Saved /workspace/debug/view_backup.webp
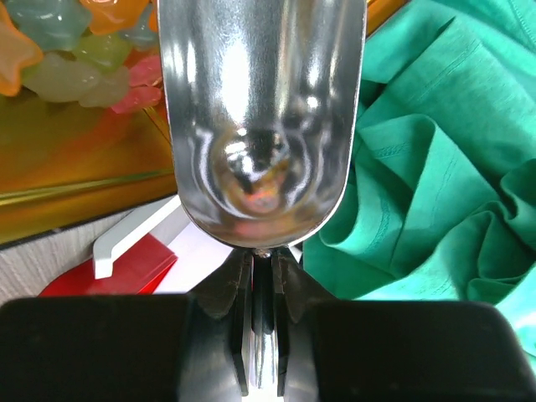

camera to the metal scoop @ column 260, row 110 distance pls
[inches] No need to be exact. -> 3
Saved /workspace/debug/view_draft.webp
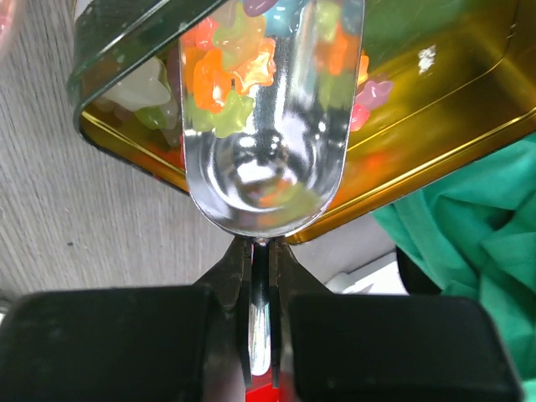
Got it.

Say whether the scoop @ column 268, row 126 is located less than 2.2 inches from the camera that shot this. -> no
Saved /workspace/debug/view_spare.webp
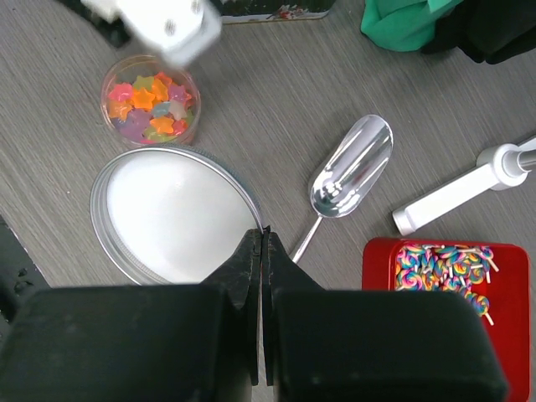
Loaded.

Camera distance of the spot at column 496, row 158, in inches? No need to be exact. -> 16
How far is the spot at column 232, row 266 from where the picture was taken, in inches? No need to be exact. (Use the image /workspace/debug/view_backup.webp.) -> 4
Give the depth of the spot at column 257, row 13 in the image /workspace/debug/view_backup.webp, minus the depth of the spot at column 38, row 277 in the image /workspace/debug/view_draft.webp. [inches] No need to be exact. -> -4
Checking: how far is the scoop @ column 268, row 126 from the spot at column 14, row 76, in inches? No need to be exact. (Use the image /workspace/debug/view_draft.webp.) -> 4
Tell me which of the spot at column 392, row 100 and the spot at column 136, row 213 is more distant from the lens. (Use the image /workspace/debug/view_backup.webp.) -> spot at column 136, row 213
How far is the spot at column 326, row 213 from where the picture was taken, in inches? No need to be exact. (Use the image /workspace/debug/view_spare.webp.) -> 14
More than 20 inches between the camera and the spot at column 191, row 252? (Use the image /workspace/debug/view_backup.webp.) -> yes
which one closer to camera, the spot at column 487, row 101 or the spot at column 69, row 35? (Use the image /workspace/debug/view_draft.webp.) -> spot at column 69, row 35
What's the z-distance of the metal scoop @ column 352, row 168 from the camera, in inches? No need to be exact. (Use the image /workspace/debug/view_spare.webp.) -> 13
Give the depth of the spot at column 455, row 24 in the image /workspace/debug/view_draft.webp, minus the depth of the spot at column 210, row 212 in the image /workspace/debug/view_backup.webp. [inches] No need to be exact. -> 3
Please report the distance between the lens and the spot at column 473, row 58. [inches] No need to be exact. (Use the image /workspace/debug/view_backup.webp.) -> 8
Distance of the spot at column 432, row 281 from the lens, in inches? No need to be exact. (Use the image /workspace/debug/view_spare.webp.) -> 15
